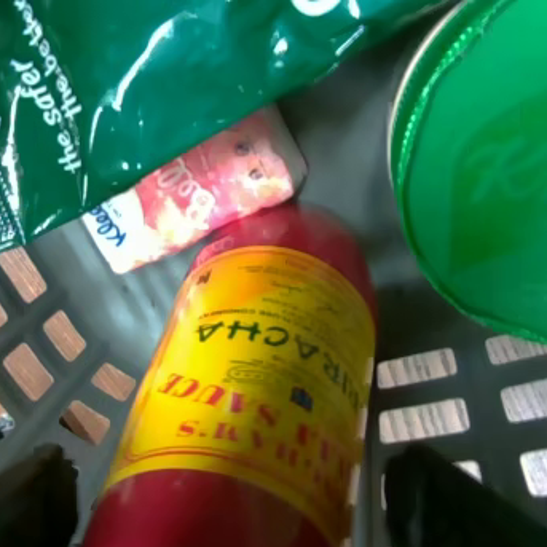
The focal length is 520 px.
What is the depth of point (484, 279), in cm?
9.1
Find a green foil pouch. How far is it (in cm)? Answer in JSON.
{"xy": [51, 94], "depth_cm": 11.7}
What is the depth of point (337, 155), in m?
0.170
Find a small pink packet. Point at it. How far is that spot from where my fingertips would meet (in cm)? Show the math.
Where the fingertips would meet: pixel (233, 471), depth: about 9.5 cm
Small pink packet: pixel (240, 174), depth: about 15.4 cm
Forward = object depth - fingertip depth = 15.4 - 9.5 = 5.9 cm
Right of the fingertips: about 0.1 cm
Down from the fingertips: about -6.7 cm
Straight-line distance = sqrt(forward^2 + right^2 + down^2) = sqrt(5.9^2 + 0.1^2 + (-6.7)^2) = 8.9 cm
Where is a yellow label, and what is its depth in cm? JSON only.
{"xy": [254, 393], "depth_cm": 9.6}
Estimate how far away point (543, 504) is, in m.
0.120
